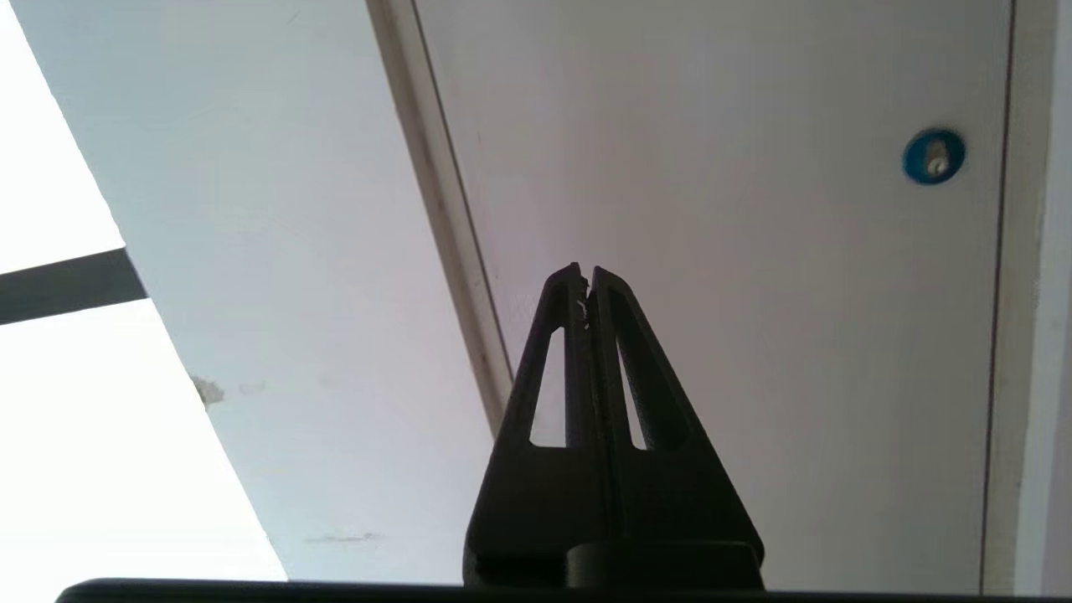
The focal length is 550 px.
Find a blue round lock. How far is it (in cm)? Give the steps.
Position in the image: (933, 157)
Edge pixels: (934, 128), (934, 184)
Span in the image = 184 − 128 = 56 px
Physical span ≈ 5.0 cm
Depth = focal length × physical span / span in the image = 550 × 5.0 / 56 = 49.1 cm
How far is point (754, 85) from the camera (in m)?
0.512
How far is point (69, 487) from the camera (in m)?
0.943
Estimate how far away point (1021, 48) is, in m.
0.463
